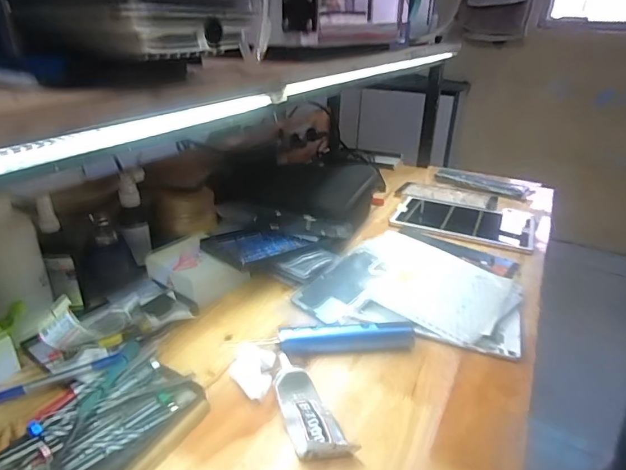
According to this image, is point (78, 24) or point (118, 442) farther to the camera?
point (118, 442)

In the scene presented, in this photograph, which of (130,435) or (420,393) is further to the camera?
(420,393)

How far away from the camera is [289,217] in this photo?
702mm

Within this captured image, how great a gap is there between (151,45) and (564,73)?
6.373 feet

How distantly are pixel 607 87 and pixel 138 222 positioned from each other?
1844mm

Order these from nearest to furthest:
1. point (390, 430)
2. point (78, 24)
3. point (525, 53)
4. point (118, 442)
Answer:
1. point (78, 24)
2. point (118, 442)
3. point (390, 430)
4. point (525, 53)

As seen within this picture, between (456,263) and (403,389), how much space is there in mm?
266

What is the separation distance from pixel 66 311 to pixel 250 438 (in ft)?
0.777

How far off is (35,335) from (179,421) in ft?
0.685

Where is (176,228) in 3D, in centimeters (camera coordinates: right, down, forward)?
(-20.2, -0.9, 63.9)

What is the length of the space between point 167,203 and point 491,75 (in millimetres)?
1668

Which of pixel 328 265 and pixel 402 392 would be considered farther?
pixel 328 265

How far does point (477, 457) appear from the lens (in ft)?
1.236

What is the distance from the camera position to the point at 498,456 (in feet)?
1.237

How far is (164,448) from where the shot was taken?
1.215 feet

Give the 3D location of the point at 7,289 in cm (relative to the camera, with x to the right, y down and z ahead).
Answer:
(-32.6, 5.8, 45.7)

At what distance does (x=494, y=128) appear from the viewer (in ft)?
6.130

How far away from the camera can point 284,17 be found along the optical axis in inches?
17.29

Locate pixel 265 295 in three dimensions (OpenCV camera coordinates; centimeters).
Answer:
(-6.5, 8.3, 59.1)

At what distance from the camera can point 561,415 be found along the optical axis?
1.601 m

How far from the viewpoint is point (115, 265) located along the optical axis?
56.9 centimetres

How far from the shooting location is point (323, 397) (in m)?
0.431

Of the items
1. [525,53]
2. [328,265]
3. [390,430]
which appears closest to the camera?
[390,430]
